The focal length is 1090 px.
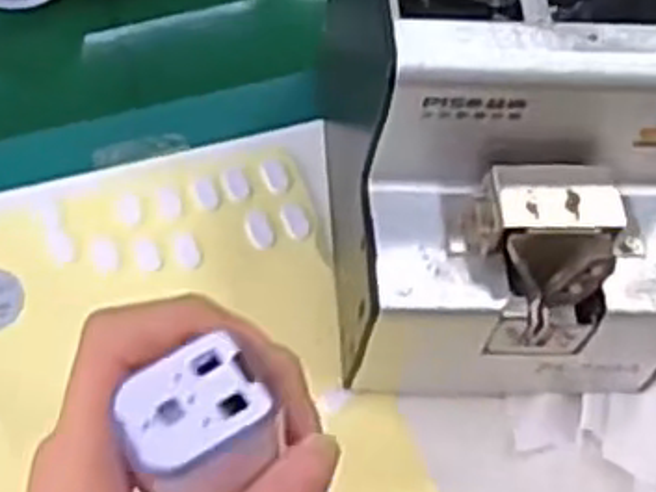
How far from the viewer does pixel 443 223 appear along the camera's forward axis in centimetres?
41.5

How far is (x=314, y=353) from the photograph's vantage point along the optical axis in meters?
0.469

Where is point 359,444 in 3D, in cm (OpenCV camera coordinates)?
(1.2, 8.1, 45.4)

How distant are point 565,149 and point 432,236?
6.0 centimetres

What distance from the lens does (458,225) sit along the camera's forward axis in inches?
16.29

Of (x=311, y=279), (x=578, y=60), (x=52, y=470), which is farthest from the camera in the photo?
(x=311, y=279)

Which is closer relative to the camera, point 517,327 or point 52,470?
point 52,470

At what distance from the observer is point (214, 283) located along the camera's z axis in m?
0.476

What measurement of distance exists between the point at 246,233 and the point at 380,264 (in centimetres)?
10.2

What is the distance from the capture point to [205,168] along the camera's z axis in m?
0.502

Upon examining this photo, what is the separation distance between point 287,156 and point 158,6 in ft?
0.425

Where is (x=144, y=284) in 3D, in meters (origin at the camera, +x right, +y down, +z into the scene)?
(-0.080, 0.017, 0.469)

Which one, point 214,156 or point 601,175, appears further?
point 214,156

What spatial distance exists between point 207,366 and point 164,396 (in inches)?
0.50

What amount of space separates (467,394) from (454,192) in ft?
0.309

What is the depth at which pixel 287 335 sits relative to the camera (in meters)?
0.474

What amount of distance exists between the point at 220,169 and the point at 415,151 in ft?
0.421

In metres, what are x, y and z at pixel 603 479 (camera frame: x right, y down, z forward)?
(0.110, 0.094, 0.457)

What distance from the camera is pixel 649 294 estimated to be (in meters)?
0.409

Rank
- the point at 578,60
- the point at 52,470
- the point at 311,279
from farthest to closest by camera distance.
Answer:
the point at 311,279 > the point at 578,60 > the point at 52,470

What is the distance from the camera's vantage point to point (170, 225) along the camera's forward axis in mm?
484

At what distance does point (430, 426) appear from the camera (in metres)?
0.457

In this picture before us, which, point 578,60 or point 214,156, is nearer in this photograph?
point 578,60
